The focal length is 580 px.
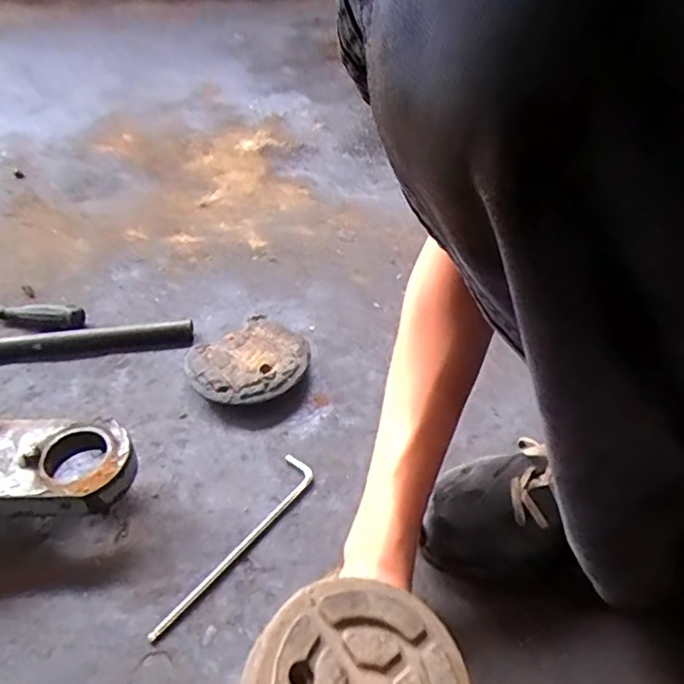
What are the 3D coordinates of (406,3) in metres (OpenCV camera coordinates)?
(0.017, -0.088, 0.150)

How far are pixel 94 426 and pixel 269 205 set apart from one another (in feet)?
1.80

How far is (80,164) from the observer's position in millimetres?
1045

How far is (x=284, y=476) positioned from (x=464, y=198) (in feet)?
1.34

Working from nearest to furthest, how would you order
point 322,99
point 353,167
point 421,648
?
point 421,648 < point 353,167 < point 322,99

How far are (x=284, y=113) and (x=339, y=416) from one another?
35.21 inches

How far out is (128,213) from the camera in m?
0.94

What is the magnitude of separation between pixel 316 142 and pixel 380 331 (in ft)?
1.99

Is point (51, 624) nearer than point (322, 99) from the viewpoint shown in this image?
Yes

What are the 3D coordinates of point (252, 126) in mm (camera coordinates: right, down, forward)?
(-189, -454, 1213)

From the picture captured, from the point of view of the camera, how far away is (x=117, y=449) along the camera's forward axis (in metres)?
0.48

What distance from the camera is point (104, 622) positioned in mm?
432

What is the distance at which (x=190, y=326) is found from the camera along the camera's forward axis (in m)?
0.68

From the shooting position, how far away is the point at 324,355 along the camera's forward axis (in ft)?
2.14

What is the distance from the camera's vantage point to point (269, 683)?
0.886 ft

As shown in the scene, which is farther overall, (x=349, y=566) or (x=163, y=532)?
(x=163, y=532)

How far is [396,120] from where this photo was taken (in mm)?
167

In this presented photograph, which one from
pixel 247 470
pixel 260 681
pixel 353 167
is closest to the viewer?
pixel 260 681

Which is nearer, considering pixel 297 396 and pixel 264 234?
pixel 297 396

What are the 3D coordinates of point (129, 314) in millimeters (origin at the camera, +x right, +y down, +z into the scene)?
(-271, -35, 734)

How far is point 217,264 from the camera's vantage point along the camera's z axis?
818 millimetres

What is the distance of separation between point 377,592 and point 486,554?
0.14 metres

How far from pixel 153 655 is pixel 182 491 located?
0.14 meters
